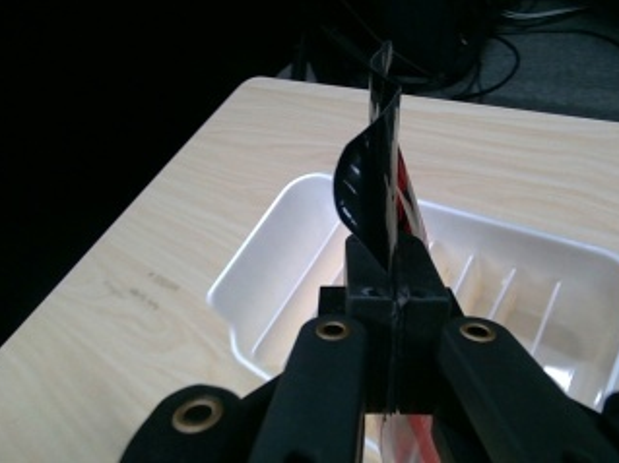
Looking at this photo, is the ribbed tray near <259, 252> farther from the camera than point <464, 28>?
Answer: no
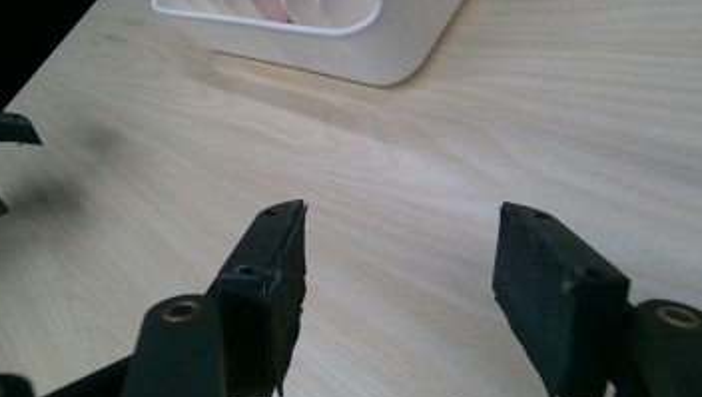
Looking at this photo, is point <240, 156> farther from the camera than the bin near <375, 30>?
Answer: yes
